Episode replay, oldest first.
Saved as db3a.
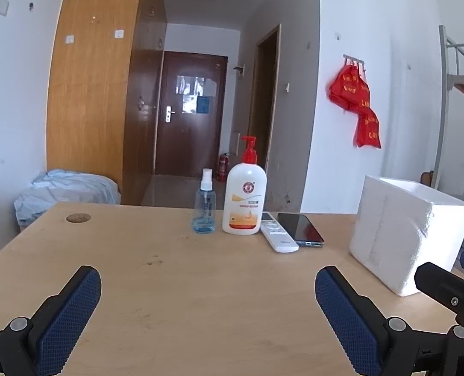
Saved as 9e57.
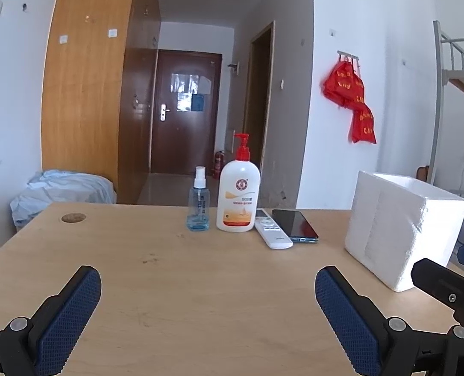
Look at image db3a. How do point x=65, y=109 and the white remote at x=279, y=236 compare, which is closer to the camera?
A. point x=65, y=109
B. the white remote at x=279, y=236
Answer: B
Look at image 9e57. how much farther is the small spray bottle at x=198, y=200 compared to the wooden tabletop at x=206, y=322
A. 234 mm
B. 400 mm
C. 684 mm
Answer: A
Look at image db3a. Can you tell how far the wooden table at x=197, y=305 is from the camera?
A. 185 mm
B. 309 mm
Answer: B
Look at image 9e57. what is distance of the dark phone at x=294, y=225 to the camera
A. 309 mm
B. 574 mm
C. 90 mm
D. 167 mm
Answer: B
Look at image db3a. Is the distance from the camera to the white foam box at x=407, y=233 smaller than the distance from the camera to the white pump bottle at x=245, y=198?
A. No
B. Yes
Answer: B
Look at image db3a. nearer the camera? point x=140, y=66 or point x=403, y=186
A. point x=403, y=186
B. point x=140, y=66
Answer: A
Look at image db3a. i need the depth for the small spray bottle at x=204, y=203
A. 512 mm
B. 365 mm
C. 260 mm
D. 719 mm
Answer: A
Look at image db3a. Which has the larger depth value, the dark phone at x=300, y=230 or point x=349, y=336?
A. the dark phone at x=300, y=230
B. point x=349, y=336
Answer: A
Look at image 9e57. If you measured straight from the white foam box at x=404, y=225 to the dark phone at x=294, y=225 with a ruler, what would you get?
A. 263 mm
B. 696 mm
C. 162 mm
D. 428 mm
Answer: A
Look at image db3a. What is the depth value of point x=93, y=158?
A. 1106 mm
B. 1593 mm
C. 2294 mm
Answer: B
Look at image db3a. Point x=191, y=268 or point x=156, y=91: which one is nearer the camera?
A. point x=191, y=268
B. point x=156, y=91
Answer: A
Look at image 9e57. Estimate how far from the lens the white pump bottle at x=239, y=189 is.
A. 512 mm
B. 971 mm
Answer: A
